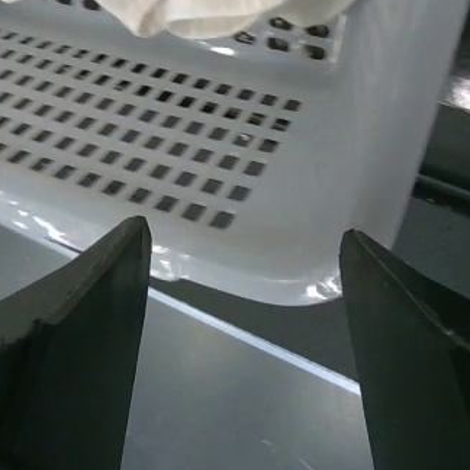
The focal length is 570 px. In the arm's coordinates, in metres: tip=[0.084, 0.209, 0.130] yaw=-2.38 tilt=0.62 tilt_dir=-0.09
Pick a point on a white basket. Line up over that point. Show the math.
White basket: pixel (267, 141)
Going straight down, the gripper lands at: (306, 172)
Error right in the image ≈ -0.021 m
Error up in the image ≈ 0.003 m
Image right, in the arm's axes = (cos(yaw), sin(yaw)) = (cos(-2.38), sin(-2.38)) = (-0.724, -0.690)
Image up, in the arm's axes = (-sin(yaw), cos(yaw)) = (0.690, -0.724)
Move = error right × image right + error up × image up = -0.021 × (-0.724, -0.690) + 0.003 × (0.690, -0.724) = (0.017, 0.012) m
Goal = tip + move = (0.084, 0.209) + (0.017, 0.012) = (0.101, 0.221) m
Length of the move = √(0.017² + 0.012²) = 0.021 m
Lined up before moving (within 0.02 m)? 0.021 ≥ 0.02, so no
